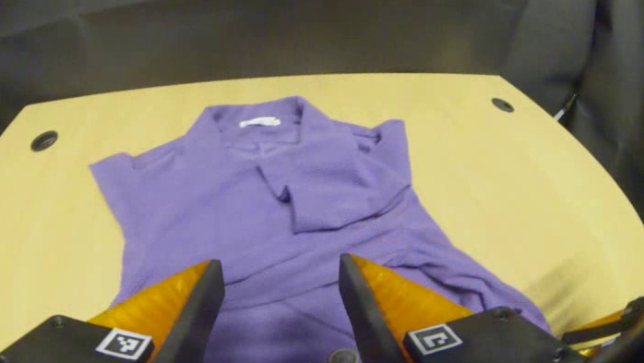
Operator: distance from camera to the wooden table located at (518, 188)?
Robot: 36.1 centimeters
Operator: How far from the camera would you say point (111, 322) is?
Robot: 7.1 centimeters
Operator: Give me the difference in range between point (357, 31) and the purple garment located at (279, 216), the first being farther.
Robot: 18.9 centimeters
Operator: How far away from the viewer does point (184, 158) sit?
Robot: 31.3 centimeters
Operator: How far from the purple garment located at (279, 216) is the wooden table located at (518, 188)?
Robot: 34.0 centimeters
